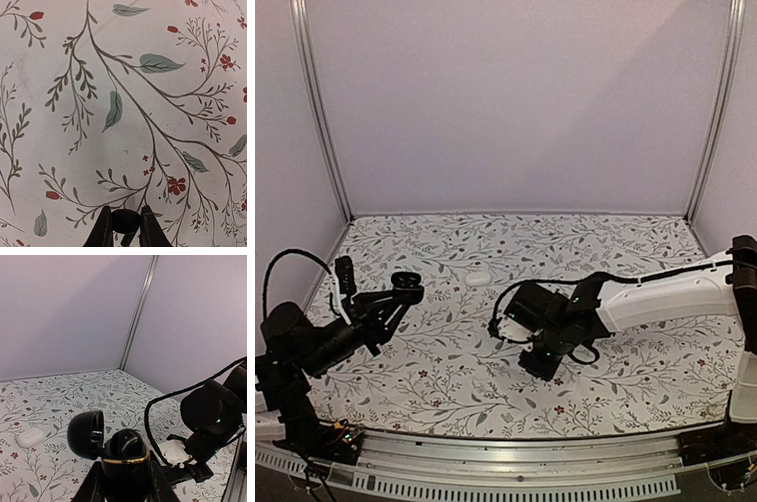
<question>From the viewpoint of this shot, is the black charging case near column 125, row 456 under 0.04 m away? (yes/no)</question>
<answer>No.</answer>
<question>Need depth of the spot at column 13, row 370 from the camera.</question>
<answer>Estimated at 0.587 m.</answer>
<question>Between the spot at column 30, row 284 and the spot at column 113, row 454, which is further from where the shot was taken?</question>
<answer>The spot at column 30, row 284, it's more distant.</answer>
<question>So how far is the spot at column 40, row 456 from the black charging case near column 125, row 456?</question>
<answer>The distance is about 0.343 m.</answer>
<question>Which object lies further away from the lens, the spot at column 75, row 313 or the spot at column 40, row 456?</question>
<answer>The spot at column 75, row 313.</answer>
